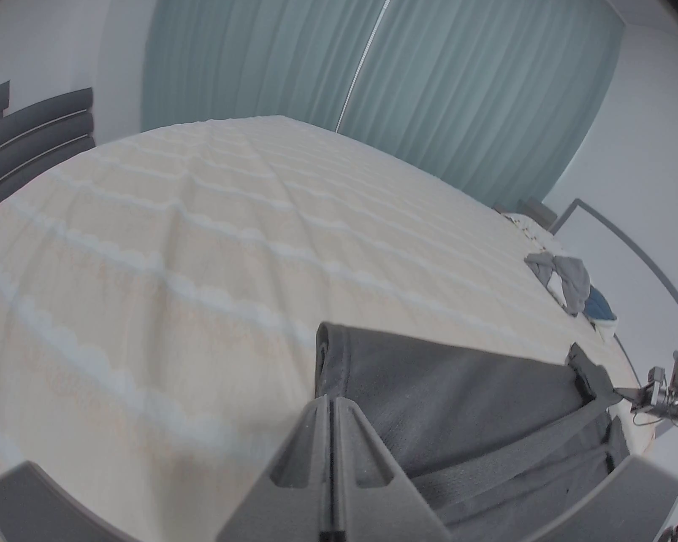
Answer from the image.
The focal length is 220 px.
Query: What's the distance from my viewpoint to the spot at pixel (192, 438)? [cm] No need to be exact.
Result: ~7 centimetres
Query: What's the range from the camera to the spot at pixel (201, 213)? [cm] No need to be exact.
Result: ~19 centimetres
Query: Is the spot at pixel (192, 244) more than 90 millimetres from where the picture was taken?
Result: Yes
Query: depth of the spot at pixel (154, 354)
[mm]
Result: ~90 millimetres
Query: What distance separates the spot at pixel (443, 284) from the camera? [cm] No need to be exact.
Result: ~25 centimetres
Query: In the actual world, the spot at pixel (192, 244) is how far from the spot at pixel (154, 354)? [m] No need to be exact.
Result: ~0.10 metres
